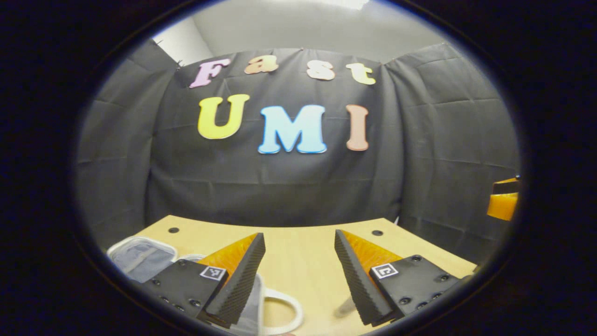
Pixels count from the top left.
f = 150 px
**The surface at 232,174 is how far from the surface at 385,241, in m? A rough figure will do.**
~0.95 m

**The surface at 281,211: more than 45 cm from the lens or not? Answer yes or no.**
Yes

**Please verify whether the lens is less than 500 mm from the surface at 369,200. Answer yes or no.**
No

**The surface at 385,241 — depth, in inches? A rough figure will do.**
~20 in

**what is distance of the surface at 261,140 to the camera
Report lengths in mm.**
~909 mm

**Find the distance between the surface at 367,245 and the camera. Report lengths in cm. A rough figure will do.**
~10 cm

